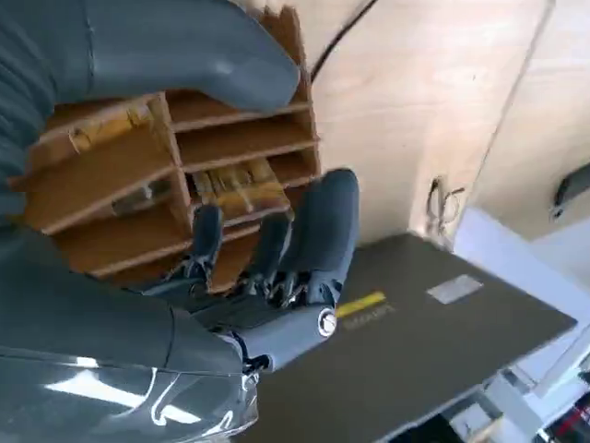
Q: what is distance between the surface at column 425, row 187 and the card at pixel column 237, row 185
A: 37.1 cm.
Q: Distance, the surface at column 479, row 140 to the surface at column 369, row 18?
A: 30.3 cm.
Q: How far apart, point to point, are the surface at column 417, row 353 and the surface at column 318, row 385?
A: 10.2 cm.
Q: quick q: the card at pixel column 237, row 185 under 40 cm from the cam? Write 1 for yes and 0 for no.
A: 1
